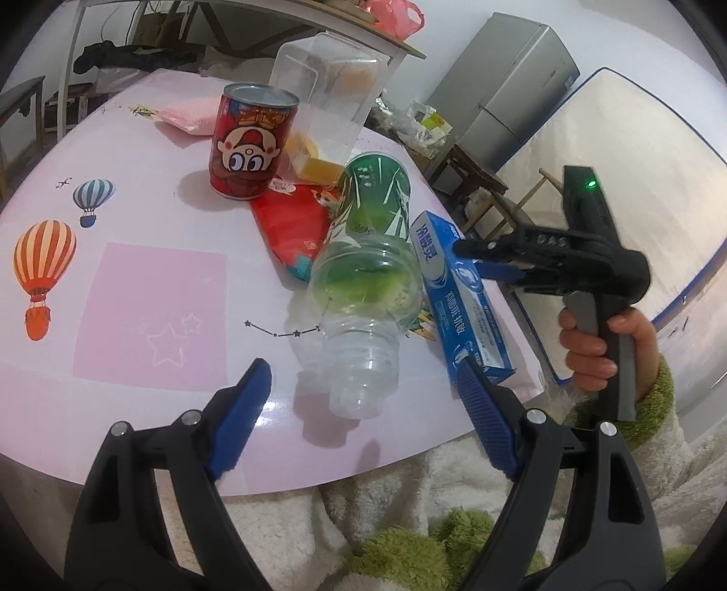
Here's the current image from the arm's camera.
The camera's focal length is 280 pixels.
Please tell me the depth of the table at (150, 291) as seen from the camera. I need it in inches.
5.2 inches.

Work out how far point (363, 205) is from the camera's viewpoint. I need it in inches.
7.4 inches.

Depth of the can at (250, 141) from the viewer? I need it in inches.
6.9 inches.

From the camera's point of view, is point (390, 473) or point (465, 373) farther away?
Point (390, 473).

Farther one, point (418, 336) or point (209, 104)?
Point (209, 104).

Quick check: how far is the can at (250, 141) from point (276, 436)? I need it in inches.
7.8 inches.

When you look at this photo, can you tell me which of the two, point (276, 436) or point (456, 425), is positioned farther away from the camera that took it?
Point (456, 425).

